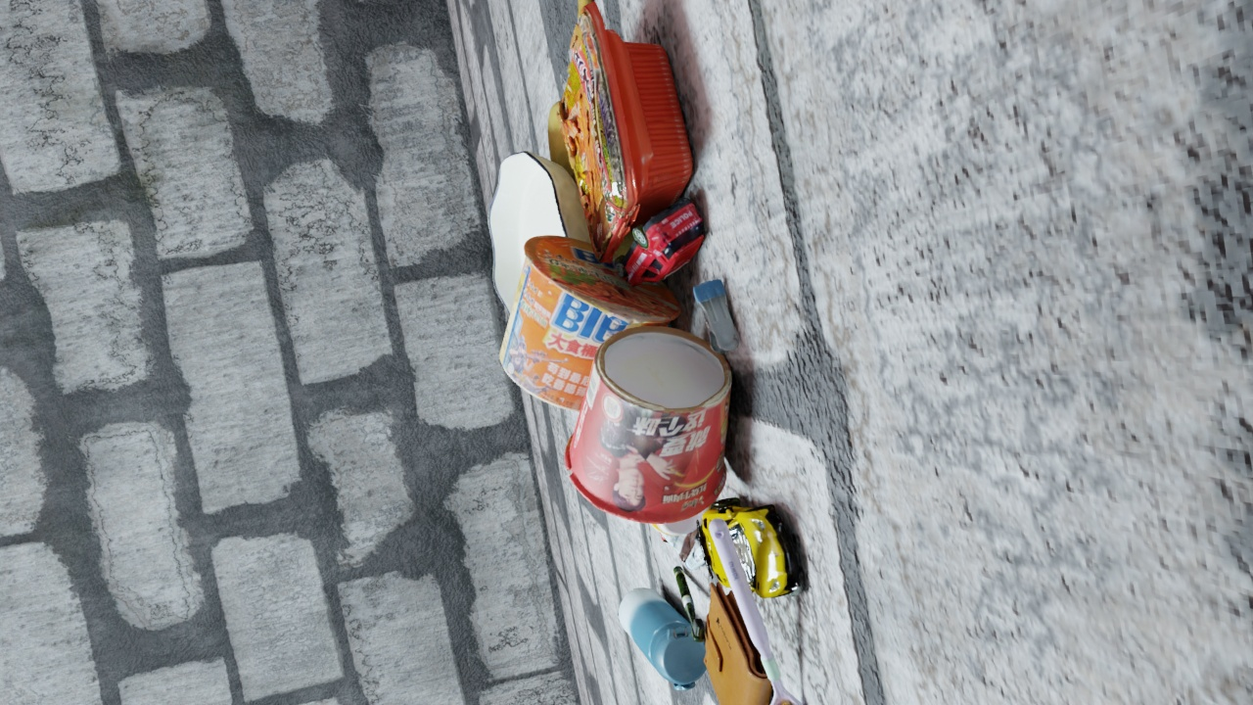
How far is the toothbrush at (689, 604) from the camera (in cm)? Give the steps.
Opposite edges: (677, 565), (701, 642)
Physical span parallel to the image plane ~ 8.3 cm
Apparent span = sqrt((701 - 677)**2 + (642 - 565)**2) = 81 px
Focal length ~ 900 px
Distance from the camera = focal length * physical span / apparent span = 900 * 8.3 / 81 = 92.2 cm
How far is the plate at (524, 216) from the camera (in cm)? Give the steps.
Opposite edges: (500, 165), (511, 310)
Physical span parallel to the image plane ~ 15.6 cm
Apparent span = sqrt((511 - 500)**2 + (310 - 165)**2) = 145 px
Distance from the camera = focal length * physical span / apparent span = 900 * 15.6 / 145 = 96.8 cm
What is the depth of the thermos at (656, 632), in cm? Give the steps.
Opposite edges: (628, 591), (699, 679)
Physical span parallel to the image plane ~ 13.1 cm
Apparent span = sqrt((699 - 628)**2 + (679 - 591)**2) = 113 px
Distance from the camera = focal length * physical span / apparent span = 900 * 13.1 / 113 = 104.3 cm
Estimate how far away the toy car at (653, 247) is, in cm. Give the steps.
Opposite edges: (613, 265), (699, 213)
Physical span parallel to the image plane ~ 8.4 cm
Apparent span = sqrt((699 - 613)**2 + (265 - 213)**2) = 100 px
Distance from the camera = focal length * physical span / apparent span = 900 * 8.4 / 100 = 75.6 cm
